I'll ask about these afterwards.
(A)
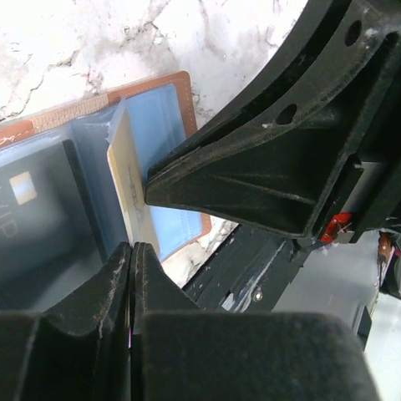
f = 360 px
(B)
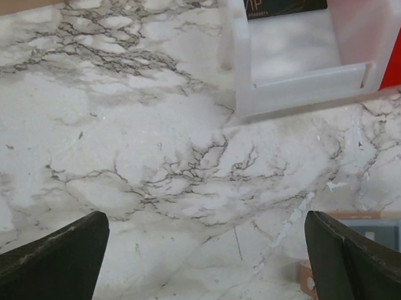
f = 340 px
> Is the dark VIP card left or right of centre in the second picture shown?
Right
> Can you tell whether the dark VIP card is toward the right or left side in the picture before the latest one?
Left
